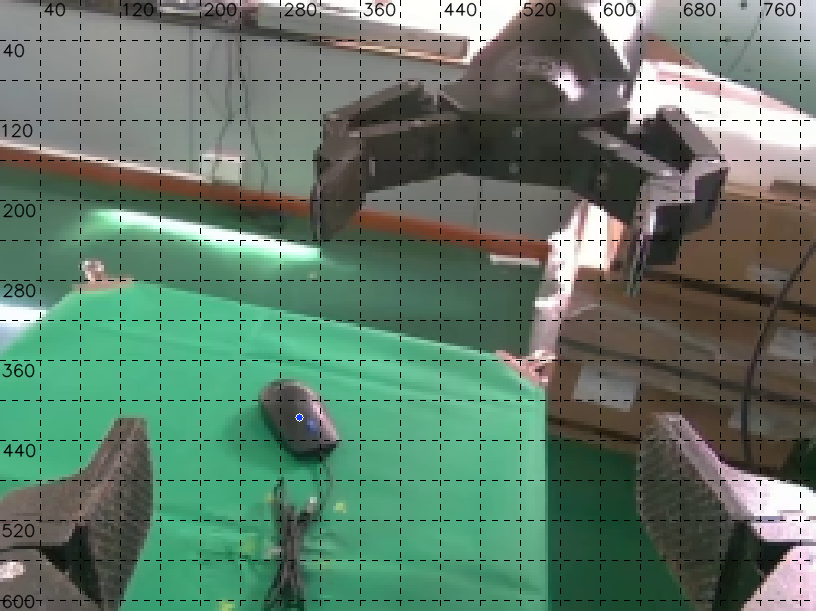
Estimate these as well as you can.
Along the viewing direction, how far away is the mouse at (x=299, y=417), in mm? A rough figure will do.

731 mm

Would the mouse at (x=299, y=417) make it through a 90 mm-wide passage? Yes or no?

Yes

